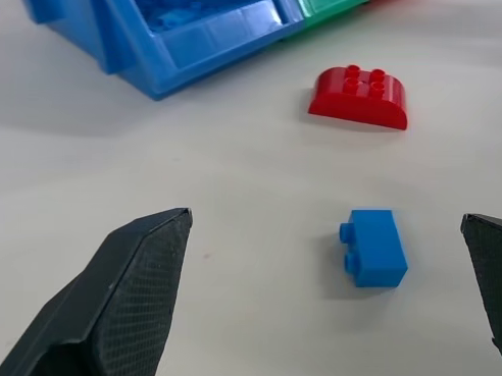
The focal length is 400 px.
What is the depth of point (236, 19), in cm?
24.2
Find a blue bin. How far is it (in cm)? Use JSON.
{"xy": [163, 19], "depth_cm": 24.6}
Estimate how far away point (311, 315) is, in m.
0.158
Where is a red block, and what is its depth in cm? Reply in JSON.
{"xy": [350, 93], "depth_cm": 24.3}
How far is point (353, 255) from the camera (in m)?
0.172
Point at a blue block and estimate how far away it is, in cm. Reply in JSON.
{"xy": [374, 259], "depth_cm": 16.5}
